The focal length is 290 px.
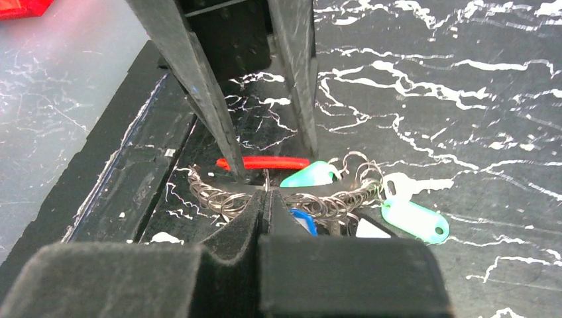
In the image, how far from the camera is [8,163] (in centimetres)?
33.1

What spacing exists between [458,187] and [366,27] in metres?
0.214

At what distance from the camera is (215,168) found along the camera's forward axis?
27.5cm

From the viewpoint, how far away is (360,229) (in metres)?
0.220

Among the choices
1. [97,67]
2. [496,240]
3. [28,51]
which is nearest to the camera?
[496,240]

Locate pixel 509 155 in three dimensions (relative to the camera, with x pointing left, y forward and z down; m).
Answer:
(-0.184, 0.230, -0.005)

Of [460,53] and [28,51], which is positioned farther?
[28,51]

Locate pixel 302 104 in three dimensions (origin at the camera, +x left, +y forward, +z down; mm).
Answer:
(-10, 137, -27)

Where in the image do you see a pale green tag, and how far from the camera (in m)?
[413,220], 0.214 m

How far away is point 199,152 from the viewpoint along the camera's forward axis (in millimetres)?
288

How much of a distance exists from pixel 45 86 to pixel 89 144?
0.531ft

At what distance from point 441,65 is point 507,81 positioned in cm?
5.9

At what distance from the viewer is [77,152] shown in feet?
1.043

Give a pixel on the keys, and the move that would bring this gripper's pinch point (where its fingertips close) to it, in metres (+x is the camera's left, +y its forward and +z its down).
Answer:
(404, 187), offset (-0.108, 0.083, 0.003)

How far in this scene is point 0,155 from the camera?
340mm

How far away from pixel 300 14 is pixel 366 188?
0.469ft

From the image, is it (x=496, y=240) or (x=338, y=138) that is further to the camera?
(x=338, y=138)

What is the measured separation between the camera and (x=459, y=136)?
24.6cm

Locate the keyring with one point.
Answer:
(307,206)

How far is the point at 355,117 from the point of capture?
27.5 cm
